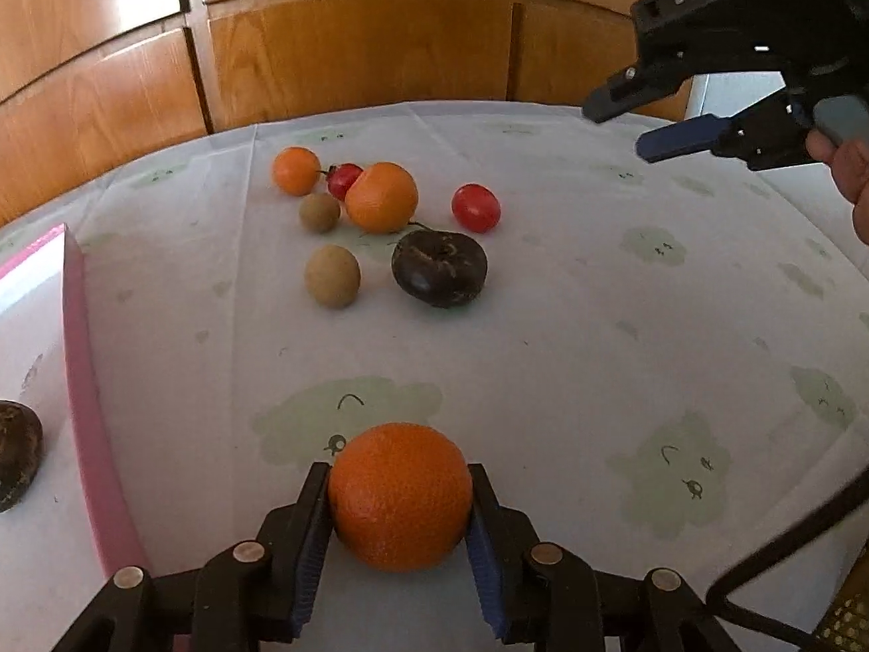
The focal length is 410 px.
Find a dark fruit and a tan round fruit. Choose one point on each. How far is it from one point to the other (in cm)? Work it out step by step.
Dark fruit: at (440, 269), depth ≈ 16.1 cm
Tan round fruit: at (333, 275), depth ≈ 16.9 cm
Difference across the image ≈ 4.4 cm
Depth difference = 16.9 − 16.1 = 0.8 cm
Distance = √(difference across the image² + depth difference²) = √(4.4² + 0.8²) = 4.5 cm
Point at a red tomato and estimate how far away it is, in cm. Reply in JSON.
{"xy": [473, 206], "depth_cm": 21.0}
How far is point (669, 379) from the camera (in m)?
0.150
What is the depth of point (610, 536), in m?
0.109
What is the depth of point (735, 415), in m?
0.134
